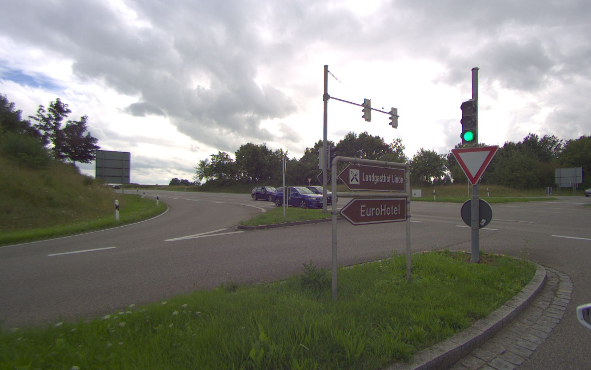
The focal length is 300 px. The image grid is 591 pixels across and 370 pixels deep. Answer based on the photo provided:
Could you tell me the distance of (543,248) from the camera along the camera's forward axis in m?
7.58

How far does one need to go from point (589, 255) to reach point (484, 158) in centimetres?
373

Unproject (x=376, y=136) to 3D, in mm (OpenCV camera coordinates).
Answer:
(19402, -11974, 74318)

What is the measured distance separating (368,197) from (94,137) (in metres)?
54.2

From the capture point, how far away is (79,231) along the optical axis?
11.2 m

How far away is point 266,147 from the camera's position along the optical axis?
75081 mm

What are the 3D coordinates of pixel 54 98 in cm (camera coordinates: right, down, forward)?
(-2221, -781, 2772)

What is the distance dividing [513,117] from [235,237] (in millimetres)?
7288

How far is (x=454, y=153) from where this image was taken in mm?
6343

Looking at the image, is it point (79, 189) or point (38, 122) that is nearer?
point (79, 189)

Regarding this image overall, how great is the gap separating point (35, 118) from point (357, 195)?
33.9 metres

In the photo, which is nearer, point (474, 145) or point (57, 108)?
point (474, 145)

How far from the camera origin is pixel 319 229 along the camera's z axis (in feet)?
35.0

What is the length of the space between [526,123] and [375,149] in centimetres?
6580

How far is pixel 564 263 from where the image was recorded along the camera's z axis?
6089 millimetres

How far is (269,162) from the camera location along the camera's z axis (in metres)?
67.3

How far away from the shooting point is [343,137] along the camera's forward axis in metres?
72.2

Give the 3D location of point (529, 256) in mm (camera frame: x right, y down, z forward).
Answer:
(4969, 1427, 6494)

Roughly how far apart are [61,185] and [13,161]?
2.81m

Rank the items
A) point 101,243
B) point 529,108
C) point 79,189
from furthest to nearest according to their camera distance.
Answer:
point 79,189 → point 101,243 → point 529,108

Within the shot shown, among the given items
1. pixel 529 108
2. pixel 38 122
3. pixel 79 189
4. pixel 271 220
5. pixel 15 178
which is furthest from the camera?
pixel 38 122

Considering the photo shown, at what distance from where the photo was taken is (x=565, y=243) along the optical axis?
26.6 ft

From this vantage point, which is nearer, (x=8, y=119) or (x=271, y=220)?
(x=271, y=220)
